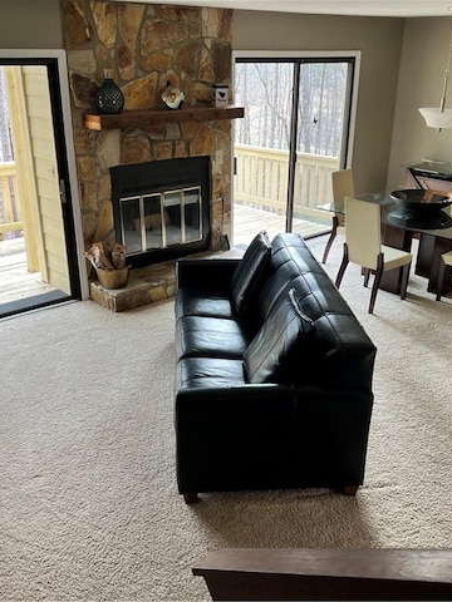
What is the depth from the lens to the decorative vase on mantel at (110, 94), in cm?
447.7
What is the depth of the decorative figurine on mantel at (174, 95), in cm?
485.2
